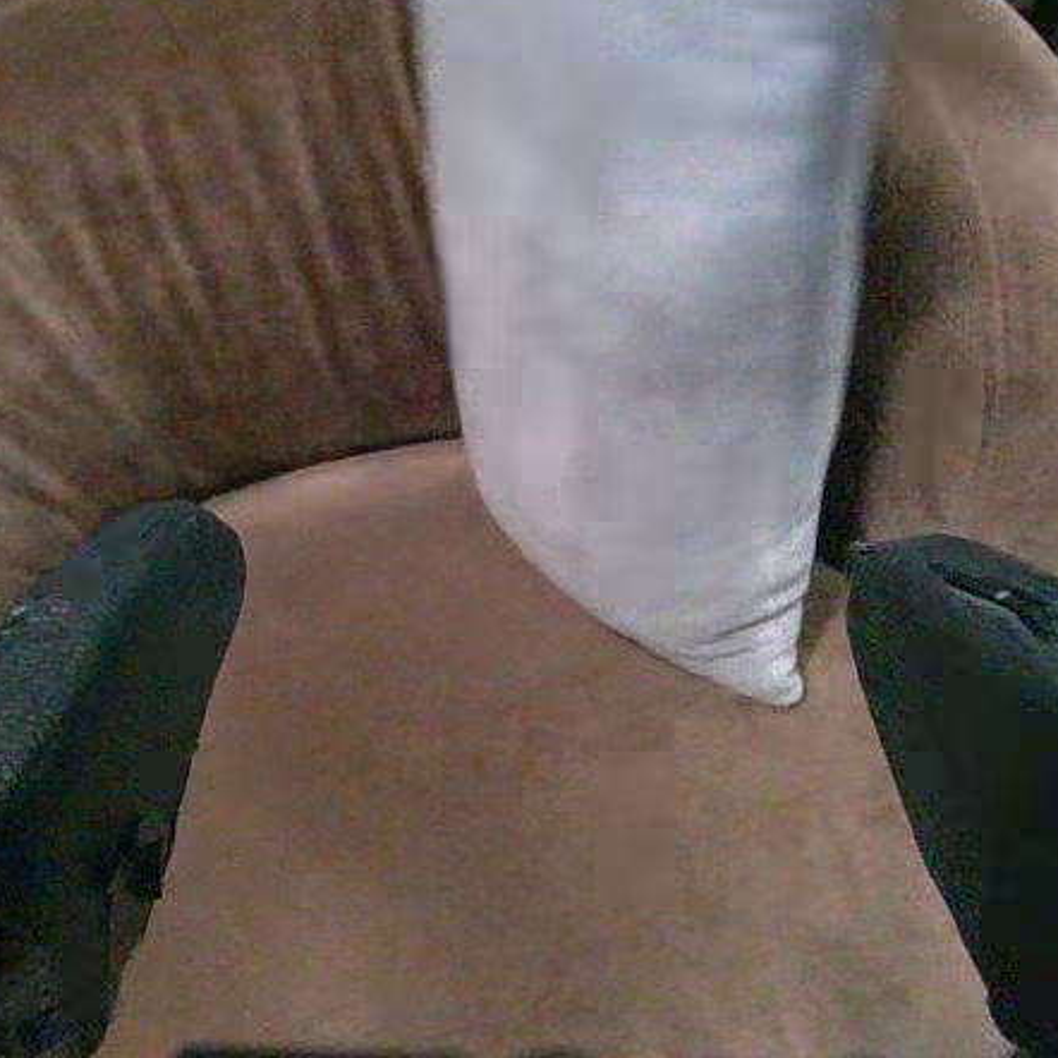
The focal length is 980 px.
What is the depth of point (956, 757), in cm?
8.2
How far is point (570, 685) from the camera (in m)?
0.536
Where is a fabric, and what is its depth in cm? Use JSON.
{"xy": [654, 82], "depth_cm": 36.1}
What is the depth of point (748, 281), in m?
0.388
